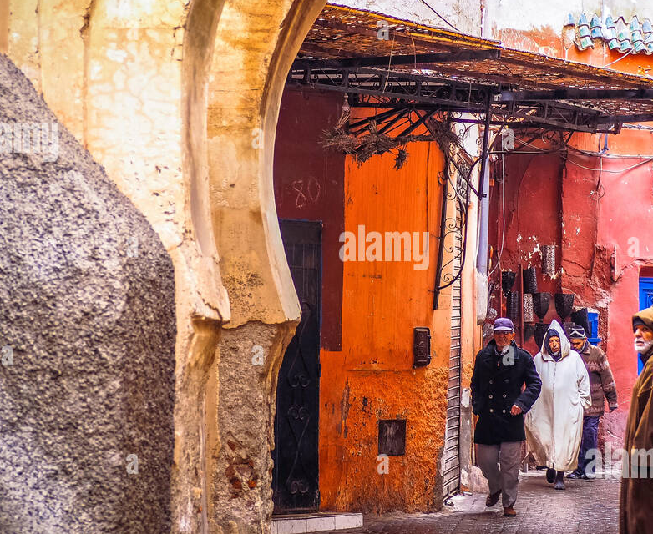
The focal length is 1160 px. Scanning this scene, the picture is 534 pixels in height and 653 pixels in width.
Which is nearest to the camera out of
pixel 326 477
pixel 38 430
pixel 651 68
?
pixel 38 430

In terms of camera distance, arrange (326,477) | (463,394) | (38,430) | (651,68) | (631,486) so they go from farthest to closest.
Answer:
(651,68) → (463,394) → (326,477) → (631,486) → (38,430)

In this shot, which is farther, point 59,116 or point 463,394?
point 463,394

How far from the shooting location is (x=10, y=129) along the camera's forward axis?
3736 mm

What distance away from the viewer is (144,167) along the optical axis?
13.1 ft

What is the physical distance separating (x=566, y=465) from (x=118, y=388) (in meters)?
11.2

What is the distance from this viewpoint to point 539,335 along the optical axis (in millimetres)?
16495

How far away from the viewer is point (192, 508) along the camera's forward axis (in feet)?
13.3

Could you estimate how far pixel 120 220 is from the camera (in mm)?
3830

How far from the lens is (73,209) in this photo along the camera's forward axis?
3740 millimetres

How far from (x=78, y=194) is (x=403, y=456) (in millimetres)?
7445

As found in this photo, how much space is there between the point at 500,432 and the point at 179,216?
7671mm

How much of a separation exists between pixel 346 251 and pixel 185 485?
6.94 metres

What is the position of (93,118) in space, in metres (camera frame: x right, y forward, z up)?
(-0.79, 4.01, 0.50)

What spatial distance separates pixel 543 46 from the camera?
685 inches

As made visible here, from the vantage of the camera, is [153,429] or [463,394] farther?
[463,394]

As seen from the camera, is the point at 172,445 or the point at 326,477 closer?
the point at 172,445

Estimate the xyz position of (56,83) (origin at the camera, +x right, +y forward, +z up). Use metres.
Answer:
(-0.92, 4.02, 0.62)

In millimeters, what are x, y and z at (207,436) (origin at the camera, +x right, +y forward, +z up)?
(-504, 4957, -722)

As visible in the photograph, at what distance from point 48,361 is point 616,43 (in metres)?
14.7

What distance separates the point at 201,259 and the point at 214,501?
1.35 meters

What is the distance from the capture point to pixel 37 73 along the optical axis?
4009mm

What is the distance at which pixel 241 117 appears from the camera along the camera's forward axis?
514 cm
